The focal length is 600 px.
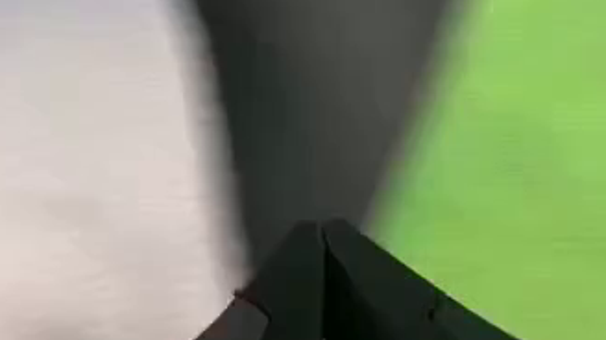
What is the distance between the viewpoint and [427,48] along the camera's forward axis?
0.669ft

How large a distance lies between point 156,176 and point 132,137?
0.02 meters

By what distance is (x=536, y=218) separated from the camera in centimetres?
18.0

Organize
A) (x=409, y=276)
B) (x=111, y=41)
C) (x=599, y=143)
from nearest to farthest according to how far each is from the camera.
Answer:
(x=409, y=276) → (x=599, y=143) → (x=111, y=41)

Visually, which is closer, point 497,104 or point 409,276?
point 409,276

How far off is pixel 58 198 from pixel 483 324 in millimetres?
186

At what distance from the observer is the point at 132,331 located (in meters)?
0.20

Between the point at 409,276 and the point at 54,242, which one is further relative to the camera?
the point at 54,242

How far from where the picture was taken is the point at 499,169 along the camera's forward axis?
0.608ft

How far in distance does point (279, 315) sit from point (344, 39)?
15.6 centimetres

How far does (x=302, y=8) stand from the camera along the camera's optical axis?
0.711 ft

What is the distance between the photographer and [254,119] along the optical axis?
212 millimetres

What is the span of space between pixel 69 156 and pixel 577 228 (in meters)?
0.17

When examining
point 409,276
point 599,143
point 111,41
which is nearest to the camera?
point 409,276

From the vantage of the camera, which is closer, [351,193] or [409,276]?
[409,276]

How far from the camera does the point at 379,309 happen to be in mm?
72

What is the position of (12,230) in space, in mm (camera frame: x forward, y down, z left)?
(218, 23, 110)

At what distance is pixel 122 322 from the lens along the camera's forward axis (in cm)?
20.1

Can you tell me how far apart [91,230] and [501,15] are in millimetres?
159

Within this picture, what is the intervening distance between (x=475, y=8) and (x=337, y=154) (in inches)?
2.58

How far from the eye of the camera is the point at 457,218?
185 millimetres

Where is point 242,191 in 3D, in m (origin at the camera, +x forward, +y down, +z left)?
(0.208, 0.007, 0.021)

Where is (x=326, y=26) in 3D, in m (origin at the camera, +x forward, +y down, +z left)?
(0.213, -0.051, -0.008)
